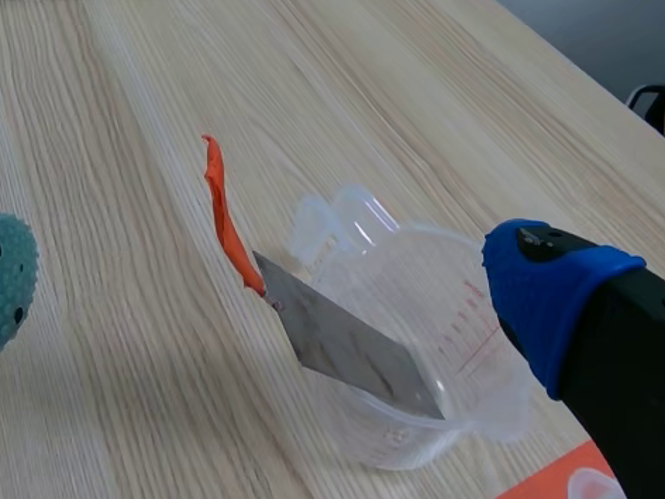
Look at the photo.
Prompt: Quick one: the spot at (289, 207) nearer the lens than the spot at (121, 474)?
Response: nope

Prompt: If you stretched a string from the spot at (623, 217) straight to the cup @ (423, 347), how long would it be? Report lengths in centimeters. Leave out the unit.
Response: 21.4

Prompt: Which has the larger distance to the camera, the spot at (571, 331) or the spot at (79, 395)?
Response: spot at (79, 395)

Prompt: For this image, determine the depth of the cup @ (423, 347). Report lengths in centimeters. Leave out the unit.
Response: 28.8

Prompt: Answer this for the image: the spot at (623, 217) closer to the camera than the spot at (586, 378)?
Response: nope

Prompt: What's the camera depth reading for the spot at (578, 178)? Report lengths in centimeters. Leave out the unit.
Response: 42.4

